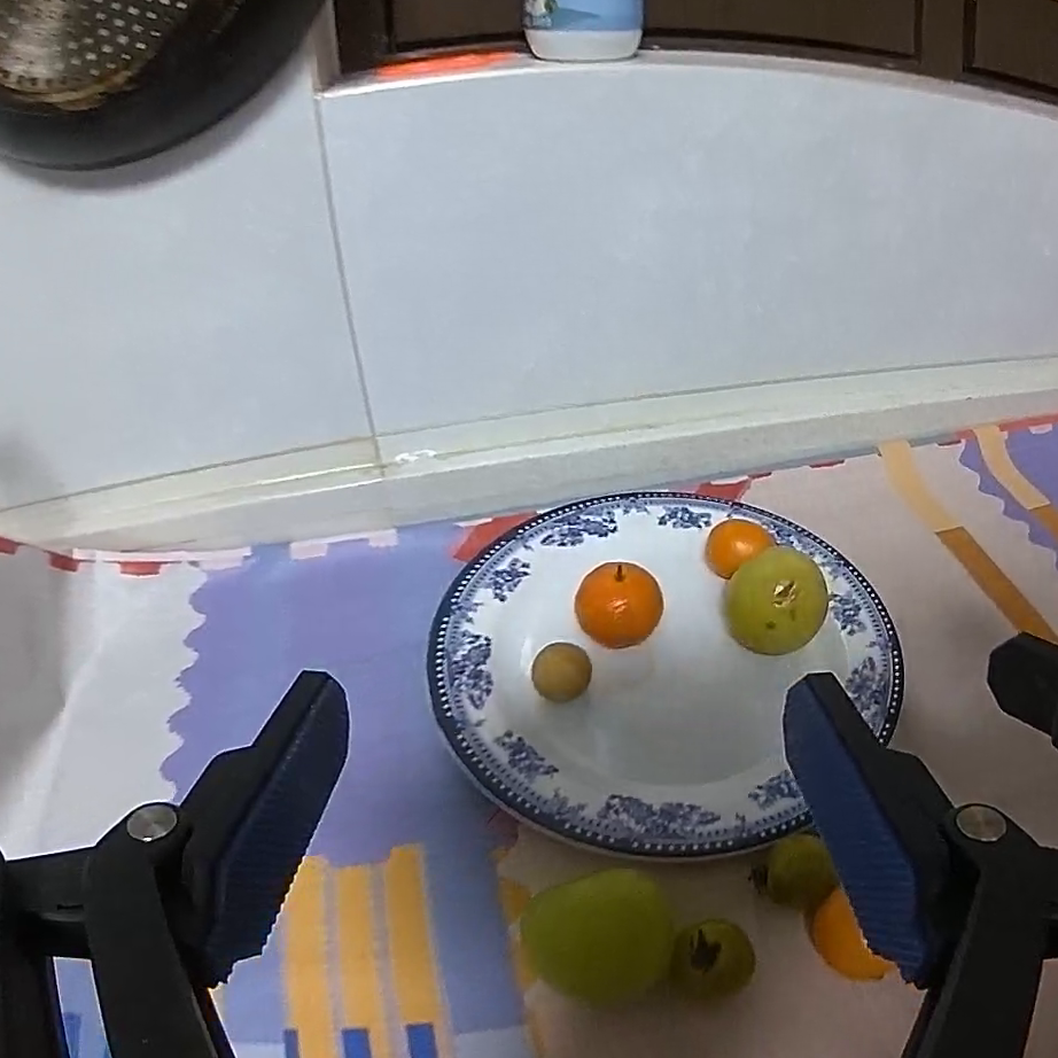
If a sorter got both items wrong, which would it have put in the 'large' bin: the blue-patterned white plate at pixel (666, 761) or the small orange at pixel (615, 600)?
the small orange
Claim one: the small orange at pixel (615, 600) is longer than the blue-patterned white plate at pixel (666, 761). Claim two: the small orange at pixel (615, 600) is shorter than the blue-patterned white plate at pixel (666, 761). Which one can be accepted, claim two or claim one?
claim two
